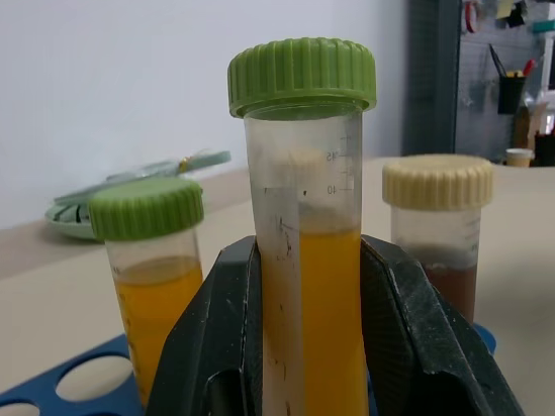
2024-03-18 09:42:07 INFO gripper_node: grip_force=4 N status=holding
So is the yellow tube located at (306, 275) further from the camera than 0.046m, would you say? True or false?
true

Between the yellow tube located at (306, 275) and the spot at (265, 190), how far is it? Reply in plain English.
The vector from the spot at (265, 190) to the yellow tube located at (306, 275) has a length of 0.020m.

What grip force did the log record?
4 N

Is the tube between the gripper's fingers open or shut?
Shut, with its cap on

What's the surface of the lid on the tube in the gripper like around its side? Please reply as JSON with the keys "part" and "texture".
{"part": "side of the lid", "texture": "vertical ridges"}

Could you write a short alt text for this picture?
A black gripper holds a clear capped tube of orange liquid above a table, with two more capped tubes behind it.

distance camera the spot at (265, 190)
Reply in plain English.
Along the camera's viewing axis, the spot at (265, 190) is 0.086m out.

